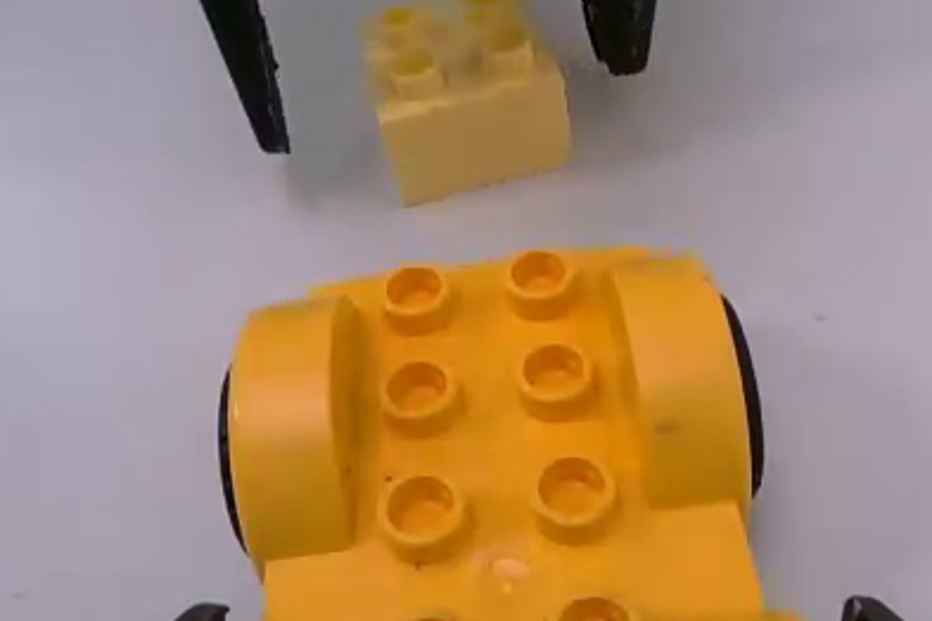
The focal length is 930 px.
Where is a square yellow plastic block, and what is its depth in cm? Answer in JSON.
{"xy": [468, 86], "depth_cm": 15.9}
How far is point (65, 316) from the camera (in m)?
0.16
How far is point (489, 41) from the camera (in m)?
0.16
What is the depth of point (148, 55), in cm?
22.0
